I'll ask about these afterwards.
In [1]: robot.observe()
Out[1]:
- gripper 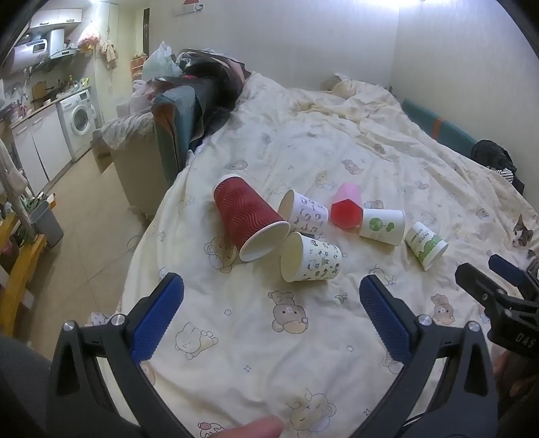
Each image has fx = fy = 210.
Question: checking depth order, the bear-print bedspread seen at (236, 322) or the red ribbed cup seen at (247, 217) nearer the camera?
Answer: The bear-print bedspread

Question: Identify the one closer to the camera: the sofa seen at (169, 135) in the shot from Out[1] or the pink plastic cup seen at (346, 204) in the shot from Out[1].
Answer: The pink plastic cup

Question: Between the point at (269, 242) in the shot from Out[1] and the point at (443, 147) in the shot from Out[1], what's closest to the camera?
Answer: The point at (269, 242) in the shot from Out[1]

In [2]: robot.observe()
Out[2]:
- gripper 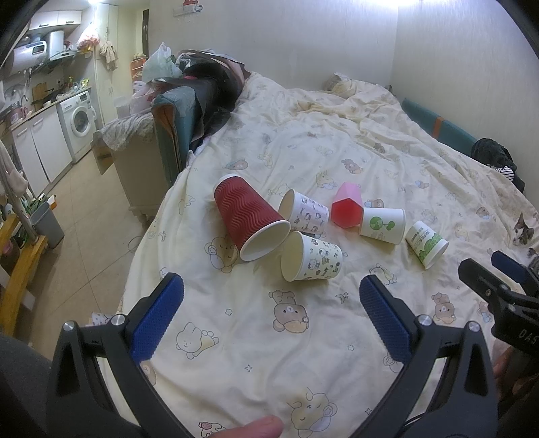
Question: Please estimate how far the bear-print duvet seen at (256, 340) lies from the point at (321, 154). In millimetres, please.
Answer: ~541 mm

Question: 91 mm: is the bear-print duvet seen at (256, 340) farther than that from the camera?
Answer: Yes

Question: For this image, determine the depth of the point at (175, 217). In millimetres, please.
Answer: ~314 mm

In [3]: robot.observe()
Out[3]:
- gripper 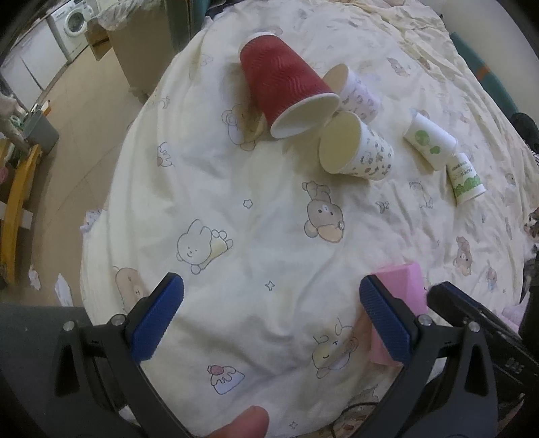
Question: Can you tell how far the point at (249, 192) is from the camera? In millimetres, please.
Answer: ~213 mm

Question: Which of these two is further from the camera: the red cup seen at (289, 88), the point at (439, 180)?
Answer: The point at (439, 180)

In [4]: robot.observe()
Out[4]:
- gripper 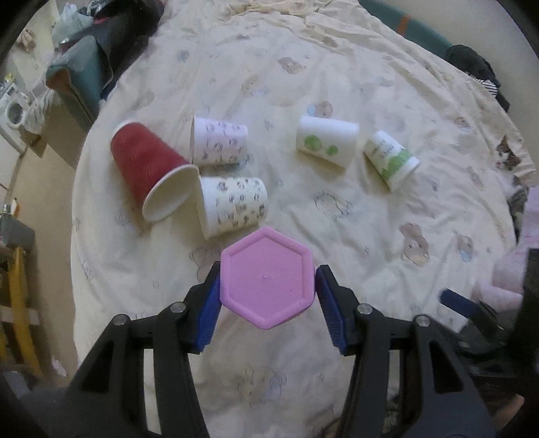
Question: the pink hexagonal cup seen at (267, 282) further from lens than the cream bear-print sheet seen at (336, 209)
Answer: No

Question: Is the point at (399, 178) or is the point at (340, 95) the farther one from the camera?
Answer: The point at (340, 95)

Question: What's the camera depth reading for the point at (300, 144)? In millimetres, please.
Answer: ~278 mm

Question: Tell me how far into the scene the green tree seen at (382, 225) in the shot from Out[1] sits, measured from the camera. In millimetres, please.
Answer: ~332 mm

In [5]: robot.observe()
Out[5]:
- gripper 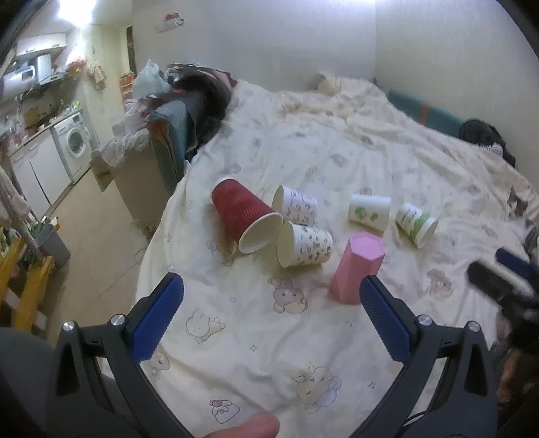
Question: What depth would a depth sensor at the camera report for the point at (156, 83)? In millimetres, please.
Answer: ~842 mm

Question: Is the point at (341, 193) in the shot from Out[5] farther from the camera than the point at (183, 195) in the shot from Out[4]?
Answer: Yes

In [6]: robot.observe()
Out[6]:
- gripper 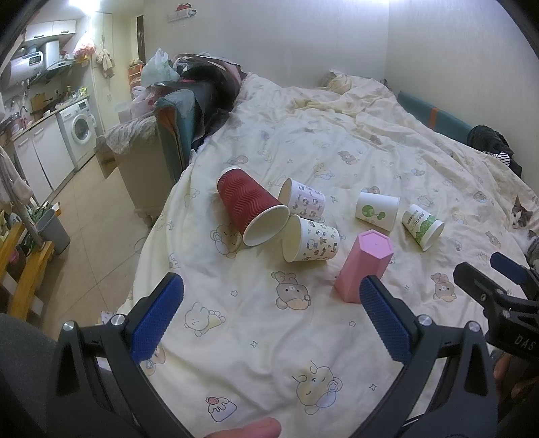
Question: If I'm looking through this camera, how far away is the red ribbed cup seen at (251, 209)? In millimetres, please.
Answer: ~301 mm

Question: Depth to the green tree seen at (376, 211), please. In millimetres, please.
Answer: ~353 mm

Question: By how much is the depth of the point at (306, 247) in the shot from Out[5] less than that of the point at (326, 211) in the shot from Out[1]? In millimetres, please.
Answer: 55 mm

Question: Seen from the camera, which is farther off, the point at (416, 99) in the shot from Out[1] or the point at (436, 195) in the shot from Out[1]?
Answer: The point at (416, 99) in the shot from Out[1]

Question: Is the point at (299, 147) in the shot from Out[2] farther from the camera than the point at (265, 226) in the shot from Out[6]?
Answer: Yes

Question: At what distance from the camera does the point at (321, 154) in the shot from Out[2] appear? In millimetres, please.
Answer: ~603 mm

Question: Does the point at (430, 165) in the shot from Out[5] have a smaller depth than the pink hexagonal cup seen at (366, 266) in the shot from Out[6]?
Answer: No

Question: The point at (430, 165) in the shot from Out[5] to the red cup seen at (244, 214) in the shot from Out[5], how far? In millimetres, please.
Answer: ~705 mm

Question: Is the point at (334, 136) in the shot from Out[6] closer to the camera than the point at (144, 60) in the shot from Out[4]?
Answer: No

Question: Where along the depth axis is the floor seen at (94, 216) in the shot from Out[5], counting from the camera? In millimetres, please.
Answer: ~1199 mm

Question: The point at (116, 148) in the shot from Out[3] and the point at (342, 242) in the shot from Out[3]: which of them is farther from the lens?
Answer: The point at (116, 148) in the shot from Out[3]

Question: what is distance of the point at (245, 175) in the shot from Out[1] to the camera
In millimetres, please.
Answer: ~437 mm

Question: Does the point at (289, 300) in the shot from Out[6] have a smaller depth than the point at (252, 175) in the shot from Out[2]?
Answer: Yes

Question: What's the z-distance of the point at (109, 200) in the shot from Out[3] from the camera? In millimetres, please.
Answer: ~178 mm

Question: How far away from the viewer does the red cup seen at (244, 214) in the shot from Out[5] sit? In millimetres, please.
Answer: ~314 mm

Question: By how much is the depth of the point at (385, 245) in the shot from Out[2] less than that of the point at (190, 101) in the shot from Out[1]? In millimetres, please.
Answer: 144 mm

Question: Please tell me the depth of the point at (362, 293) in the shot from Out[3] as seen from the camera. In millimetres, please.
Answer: ~106 mm

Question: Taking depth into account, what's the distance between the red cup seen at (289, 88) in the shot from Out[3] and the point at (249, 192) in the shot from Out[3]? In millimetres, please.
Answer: ~114 mm

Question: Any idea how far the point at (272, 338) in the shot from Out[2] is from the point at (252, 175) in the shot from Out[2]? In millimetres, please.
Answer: ~333 mm

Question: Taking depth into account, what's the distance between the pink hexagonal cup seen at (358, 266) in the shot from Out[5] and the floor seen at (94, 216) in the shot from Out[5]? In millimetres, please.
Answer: ~1778 mm

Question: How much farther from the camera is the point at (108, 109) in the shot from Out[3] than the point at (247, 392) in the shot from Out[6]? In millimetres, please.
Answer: 618 mm

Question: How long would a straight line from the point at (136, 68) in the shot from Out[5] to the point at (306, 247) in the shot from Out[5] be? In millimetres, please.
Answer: ~1852 mm

